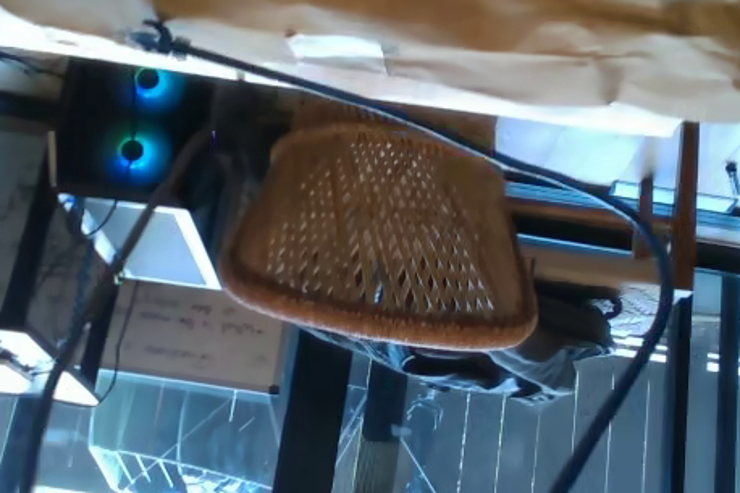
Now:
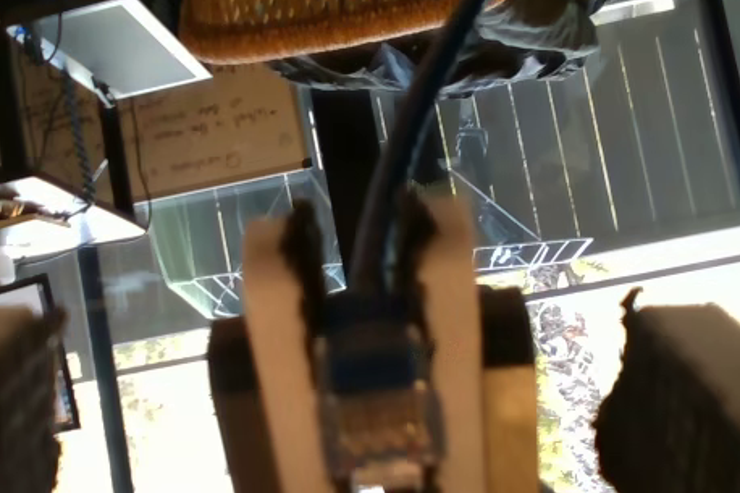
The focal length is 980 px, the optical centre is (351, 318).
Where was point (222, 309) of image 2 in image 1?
[131, 488]
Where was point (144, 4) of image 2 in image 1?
[192, 216]
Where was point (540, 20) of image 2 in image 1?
[532, 355]
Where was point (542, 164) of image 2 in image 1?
[477, 455]
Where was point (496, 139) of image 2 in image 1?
[446, 418]
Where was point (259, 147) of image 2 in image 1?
[234, 359]
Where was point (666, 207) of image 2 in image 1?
out of view
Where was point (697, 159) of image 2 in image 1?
out of view
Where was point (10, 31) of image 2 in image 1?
[61, 197]
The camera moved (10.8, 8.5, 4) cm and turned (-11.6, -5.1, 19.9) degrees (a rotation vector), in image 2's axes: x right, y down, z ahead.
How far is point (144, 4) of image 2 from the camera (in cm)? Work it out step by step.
Same point in image 1: (192, 216)
Lens distortion: small
Corrected for the turn = (192, 216) rotated by (11.6, 5.1, -19.9) degrees = (214, 63)
Disparity in x = 214 − 144 = 70 px
Pixels from centre = 214 − 351 = -137 px
Depth = (focal length × move right − pixels from centre × move ahead) ÷ disparity = (980 × 10.8 − (-137) × 4) ÷ 70 = (10584 − (-548)) ÷ 70 = 11132 ÷ 70 = 159.0 cm
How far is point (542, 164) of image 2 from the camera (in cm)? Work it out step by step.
Same point in image 1: (477, 455)
Lens distortion: small
Corrected for the turn = (477, 455) rotated by (11.6, 5.1, -19.9) degrees = (570, 193)
Disparity in y = 193 − 164 = 29 px
Pixels from centre = 193 − 318 = -125 px
Depth = (focal length × move down − pixels from centre × move ahead) ÷ disparity = (980 × 8.5 − (-125) × 4) ÷ 29 = (8330 − (-500)) ÷ 29 = 8830 ÷ 29 = 304.5 cm
